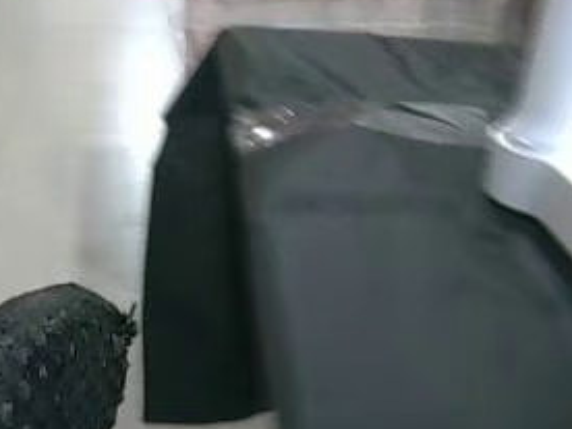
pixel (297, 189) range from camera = 45.7 cm
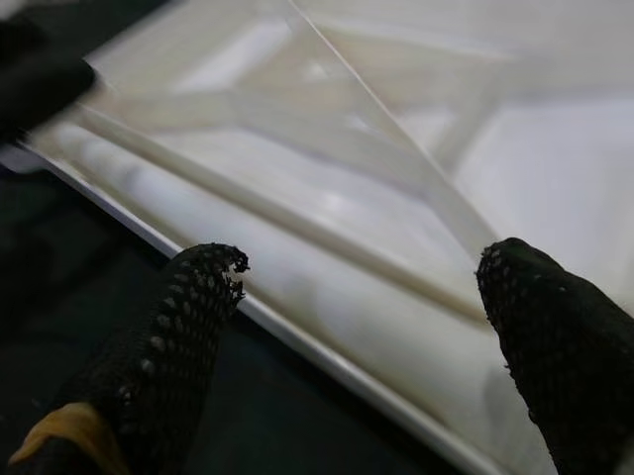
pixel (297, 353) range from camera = 17.5 cm
